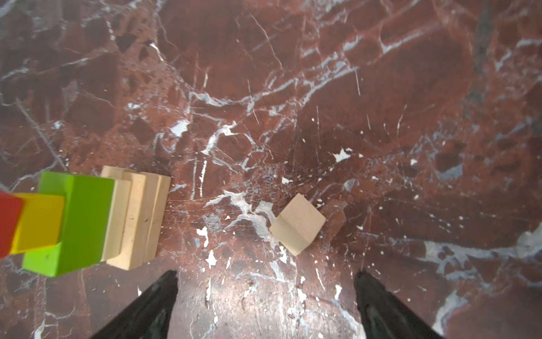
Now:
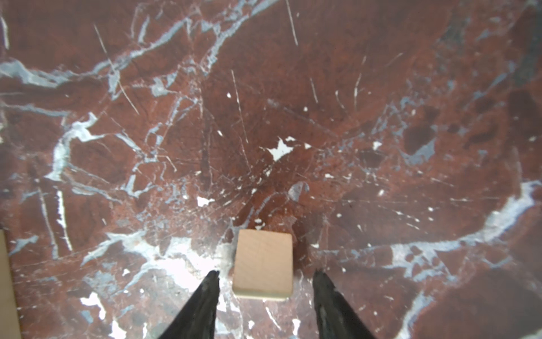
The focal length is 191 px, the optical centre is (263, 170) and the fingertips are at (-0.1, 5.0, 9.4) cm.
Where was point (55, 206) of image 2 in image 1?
[200, 169]
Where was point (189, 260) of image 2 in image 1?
[268, 218]
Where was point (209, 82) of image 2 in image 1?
[302, 111]
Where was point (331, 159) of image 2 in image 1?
[377, 166]
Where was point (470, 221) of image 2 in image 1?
[501, 235]
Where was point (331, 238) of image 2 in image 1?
[373, 224]
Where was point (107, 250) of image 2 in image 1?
[220, 200]
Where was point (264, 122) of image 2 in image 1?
[332, 137]
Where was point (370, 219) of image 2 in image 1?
[406, 216]
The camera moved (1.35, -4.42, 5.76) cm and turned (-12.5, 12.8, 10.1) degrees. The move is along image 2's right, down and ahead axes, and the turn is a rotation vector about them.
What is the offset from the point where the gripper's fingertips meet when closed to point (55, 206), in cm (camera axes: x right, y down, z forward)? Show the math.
In image 1: (200, 169)
Lens distortion: small
With the camera's turn undone = (200, 169) rotated by (12.5, -12.8, -10.1) degrees = (143, 141)
Parallax in x = 143 − 55 = 88 px
Pixels from centre = 143 − 263 = -120 px
Depth = (focal length × move right − pixels from centre × move ahead) / parallax = (191 × 1.35 − (-120) × 5.76) / 88 = (257.85 − (-691.2)) / 88 = 949.05 / 88 = 10.8 cm
Right of the camera ≈ -11.9 cm
Down from the camera ≈ 1.9 cm
Offset = (right, down, depth) − fingertips = (-11.9, 1.9, 10.8) − (-0.1, 5.0, 9.4) = (-11.8, -3.1, 1.4) cm
Between the fingers? no
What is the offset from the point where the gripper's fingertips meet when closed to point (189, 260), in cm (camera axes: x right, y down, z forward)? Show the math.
In image 1: (268, 218)
Lens distortion: small
With the camera's turn undone = (268, 218) rotated by (12.5, -12.8, -10.1) degrees = (230, 178)
Parallax in y = 178 − 260 = -82 px
Pixels from centre = 178 − 170 = 8 px
Depth = (focal length × move down − pixels from centre × move ahead) / parallax = (191 × (-4.42) − 8 × 5.76) / (-82) = (-844.22 − 46.08) / (-82) = -890.3 / (-82) = 10.9 cm
Right of the camera ≈ -4.3 cm
Down from the camera ≈ 4.8 cm
Offset = (right, down, depth) − fingertips = (-4.3, 4.8, 10.9) − (-0.1, 5.0, 9.4) = (-4.2, -0.2, 1.5) cm
Between the fingers? maybe
